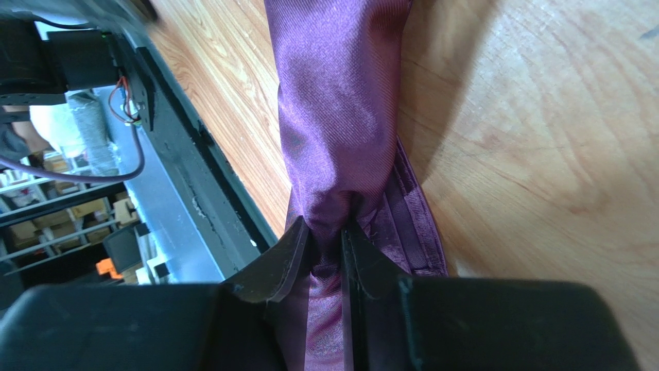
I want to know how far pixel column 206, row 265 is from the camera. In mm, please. approximately 408 mm
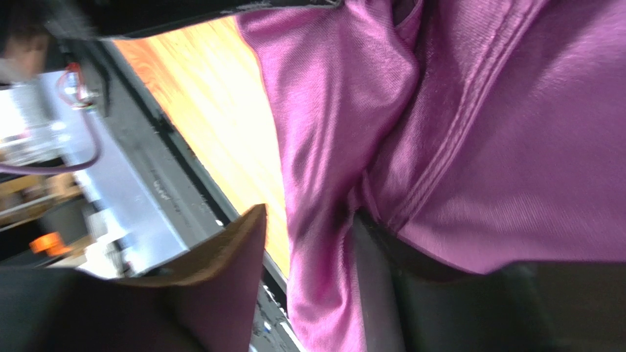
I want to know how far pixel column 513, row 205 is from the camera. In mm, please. approximately 107 mm
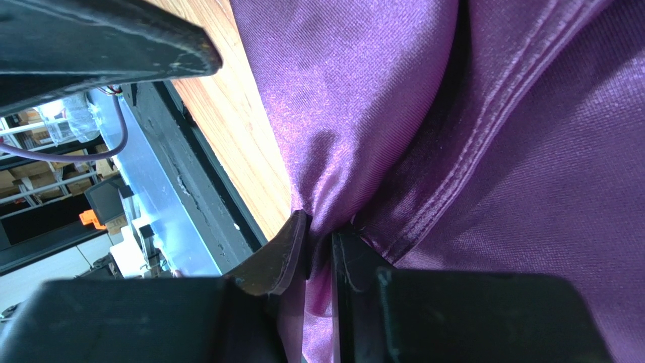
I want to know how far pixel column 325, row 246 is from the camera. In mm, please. approximately 121 mm
